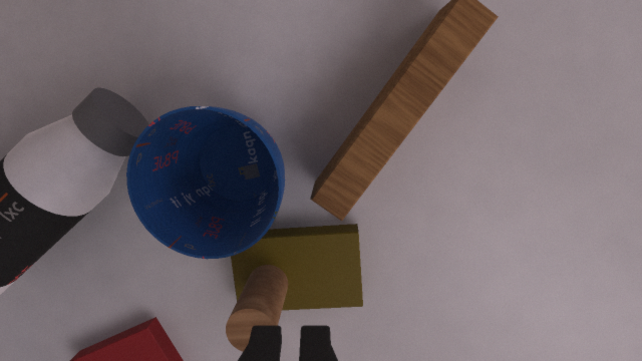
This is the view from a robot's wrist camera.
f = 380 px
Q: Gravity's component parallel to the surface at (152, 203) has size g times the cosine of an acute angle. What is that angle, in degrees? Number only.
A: 4
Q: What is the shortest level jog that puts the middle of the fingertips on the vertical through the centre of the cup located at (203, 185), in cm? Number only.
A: 5.9
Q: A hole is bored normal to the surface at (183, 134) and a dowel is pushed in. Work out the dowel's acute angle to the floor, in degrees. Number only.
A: 13
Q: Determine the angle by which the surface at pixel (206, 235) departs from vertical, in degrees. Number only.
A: 7
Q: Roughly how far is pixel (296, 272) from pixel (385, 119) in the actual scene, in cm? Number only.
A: 9.2
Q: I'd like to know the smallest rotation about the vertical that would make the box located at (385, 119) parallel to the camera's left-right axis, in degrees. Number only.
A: 55
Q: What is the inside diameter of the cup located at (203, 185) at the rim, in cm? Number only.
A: 5.8
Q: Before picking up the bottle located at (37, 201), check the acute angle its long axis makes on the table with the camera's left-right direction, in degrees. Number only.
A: 40
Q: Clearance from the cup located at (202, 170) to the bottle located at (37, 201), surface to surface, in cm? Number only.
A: 1.4
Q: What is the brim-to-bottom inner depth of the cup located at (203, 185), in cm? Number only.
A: 4.9
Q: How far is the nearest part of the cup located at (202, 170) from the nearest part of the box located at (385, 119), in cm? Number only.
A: 1.2
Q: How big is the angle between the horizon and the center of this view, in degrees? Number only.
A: 77
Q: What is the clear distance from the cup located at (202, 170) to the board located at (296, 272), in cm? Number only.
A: 1.4
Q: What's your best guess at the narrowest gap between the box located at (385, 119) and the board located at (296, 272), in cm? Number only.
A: 1.4
